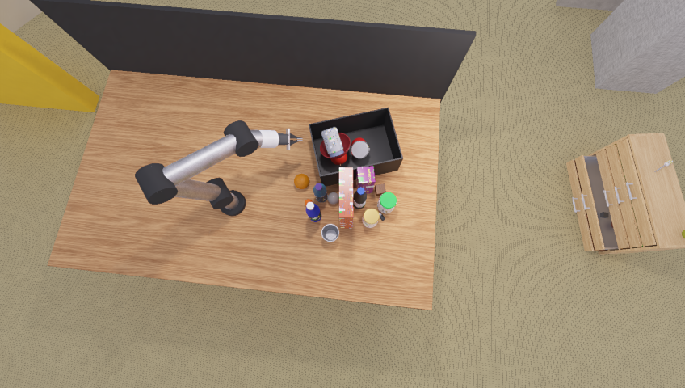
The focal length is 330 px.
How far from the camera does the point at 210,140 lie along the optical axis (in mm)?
1681

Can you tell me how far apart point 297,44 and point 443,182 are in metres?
1.437

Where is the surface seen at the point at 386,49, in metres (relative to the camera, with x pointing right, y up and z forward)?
(0.187, 0.614, 1.399)

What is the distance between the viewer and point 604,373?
204.3cm

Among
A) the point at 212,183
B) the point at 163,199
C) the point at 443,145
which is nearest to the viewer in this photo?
the point at 163,199

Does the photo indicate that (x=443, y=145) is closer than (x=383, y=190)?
No

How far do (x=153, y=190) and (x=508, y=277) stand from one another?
2.142 metres

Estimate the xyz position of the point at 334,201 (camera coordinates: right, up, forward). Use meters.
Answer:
(-0.036, -0.036, 1.543)

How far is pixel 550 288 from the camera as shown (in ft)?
7.135

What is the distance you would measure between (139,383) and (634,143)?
3358mm

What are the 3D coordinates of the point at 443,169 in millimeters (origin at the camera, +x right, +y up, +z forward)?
(738, 179, 2392)

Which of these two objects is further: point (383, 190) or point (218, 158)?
point (383, 190)

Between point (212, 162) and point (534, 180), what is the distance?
2.193 m

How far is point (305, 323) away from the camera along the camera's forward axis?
2144 mm

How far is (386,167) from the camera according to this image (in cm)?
153.6

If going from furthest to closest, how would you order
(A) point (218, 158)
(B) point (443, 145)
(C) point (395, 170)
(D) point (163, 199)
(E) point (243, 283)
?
(B) point (443, 145) → (C) point (395, 170) → (E) point (243, 283) → (A) point (218, 158) → (D) point (163, 199)

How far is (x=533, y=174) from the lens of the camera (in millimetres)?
2372

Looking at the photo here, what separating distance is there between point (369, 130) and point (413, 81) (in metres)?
0.314

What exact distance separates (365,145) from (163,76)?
3.859 ft

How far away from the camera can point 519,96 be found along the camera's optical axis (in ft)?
8.298

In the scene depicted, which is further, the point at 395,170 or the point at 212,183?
the point at 395,170

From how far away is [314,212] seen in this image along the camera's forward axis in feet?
4.617

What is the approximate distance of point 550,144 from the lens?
242.8 centimetres
